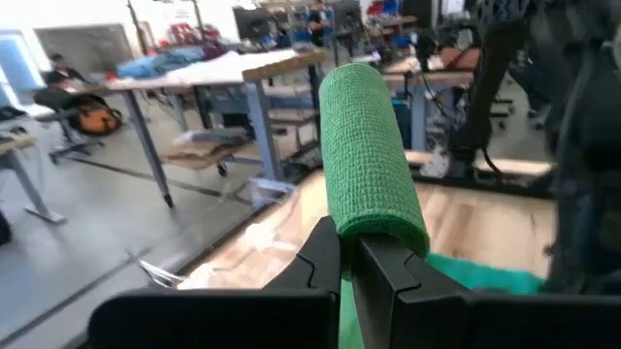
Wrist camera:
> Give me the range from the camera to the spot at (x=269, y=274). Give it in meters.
0.531
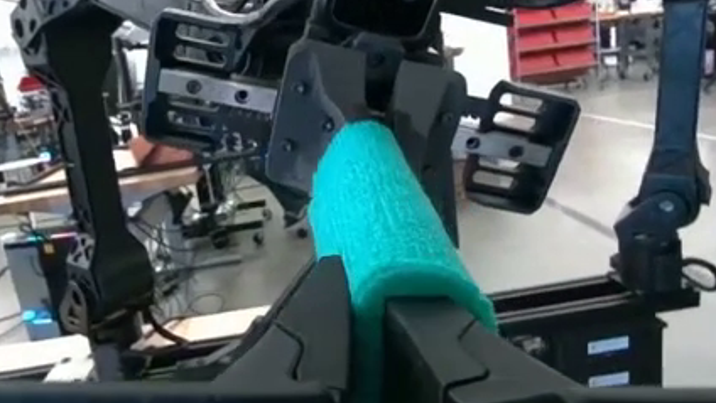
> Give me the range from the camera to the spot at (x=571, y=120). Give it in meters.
0.240
